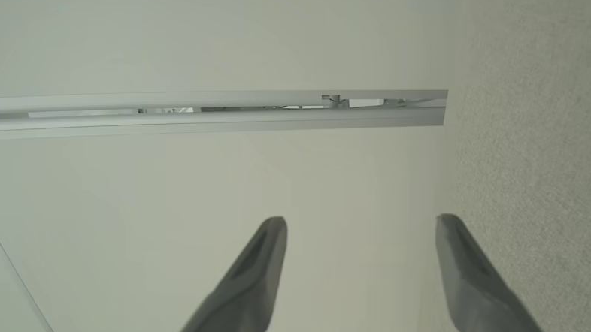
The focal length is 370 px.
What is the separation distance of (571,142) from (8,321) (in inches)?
47.14

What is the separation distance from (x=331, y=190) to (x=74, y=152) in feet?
1.589

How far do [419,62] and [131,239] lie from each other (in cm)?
68.4

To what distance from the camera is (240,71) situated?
27.13 inches

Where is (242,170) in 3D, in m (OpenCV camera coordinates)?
(-0.101, 0.008, 0.757)

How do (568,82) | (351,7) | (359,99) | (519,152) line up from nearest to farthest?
1. (568,82)
2. (519,152)
3. (351,7)
4. (359,99)

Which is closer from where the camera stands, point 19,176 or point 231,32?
point 231,32

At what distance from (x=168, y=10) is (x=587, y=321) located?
2.260 ft

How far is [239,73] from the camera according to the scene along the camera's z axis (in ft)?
2.266

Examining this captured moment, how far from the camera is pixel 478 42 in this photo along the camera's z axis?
0.898 feet

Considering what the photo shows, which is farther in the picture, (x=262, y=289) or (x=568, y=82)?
(x=568, y=82)

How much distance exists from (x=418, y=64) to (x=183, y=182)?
50.5 cm

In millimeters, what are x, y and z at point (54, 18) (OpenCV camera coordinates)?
(-396, -245, 673)

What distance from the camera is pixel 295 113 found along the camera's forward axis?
2.332ft

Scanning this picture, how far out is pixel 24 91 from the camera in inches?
28.84

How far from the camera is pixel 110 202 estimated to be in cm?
80.0

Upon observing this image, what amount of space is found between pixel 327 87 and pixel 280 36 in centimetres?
12.0

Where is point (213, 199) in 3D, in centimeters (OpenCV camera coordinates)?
(-16.2, 6.8, 78.9)

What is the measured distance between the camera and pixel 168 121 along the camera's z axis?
71.9 cm

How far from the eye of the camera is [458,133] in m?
0.325

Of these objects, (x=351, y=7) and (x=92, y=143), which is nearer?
(x=351, y=7)

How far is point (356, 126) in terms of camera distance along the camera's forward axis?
2.307ft

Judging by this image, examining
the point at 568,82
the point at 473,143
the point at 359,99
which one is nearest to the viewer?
the point at 568,82
